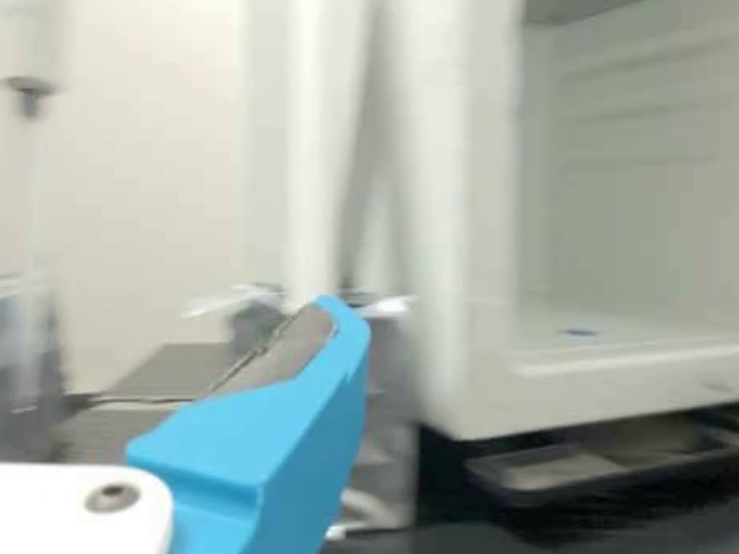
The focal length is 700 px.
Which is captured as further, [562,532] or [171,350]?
[171,350]

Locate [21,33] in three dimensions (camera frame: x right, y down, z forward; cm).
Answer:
(-18.3, -12.9, 36.1)

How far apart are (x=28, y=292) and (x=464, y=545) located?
0.836ft

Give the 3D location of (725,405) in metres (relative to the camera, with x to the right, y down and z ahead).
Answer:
(0.239, 0.086, 0.493)

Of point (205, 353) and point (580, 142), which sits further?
point (205, 353)

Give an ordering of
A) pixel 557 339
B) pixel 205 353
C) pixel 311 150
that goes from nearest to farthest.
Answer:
pixel 311 150 < pixel 557 339 < pixel 205 353

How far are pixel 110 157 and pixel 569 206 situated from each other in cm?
78.2

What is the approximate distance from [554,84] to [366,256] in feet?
1.120

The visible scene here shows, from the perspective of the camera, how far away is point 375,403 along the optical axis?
1.164 ft

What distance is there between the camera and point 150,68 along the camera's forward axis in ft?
3.641

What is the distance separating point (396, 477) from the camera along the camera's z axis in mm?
360

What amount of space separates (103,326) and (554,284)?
2.603 ft

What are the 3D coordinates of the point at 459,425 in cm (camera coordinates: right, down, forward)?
(4.6, 7.7, 37.1)

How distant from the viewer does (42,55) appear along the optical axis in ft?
1.201

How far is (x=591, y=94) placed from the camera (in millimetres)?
648

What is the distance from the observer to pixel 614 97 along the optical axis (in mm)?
628

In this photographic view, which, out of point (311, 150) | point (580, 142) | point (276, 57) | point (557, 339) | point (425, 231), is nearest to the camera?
point (311, 150)

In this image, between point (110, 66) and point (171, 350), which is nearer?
point (171, 350)

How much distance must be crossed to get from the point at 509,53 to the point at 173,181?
0.871m

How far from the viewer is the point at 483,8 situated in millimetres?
355

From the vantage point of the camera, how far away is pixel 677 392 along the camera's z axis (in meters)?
0.442

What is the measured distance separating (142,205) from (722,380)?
925mm

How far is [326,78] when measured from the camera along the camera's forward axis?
1.162ft
